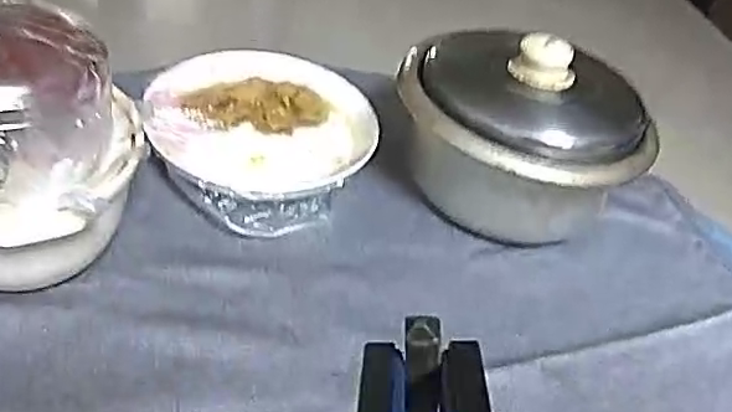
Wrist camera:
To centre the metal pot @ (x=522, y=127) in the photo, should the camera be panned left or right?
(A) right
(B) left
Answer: A
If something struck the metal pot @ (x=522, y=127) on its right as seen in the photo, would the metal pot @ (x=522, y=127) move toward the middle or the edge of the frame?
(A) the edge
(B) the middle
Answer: B
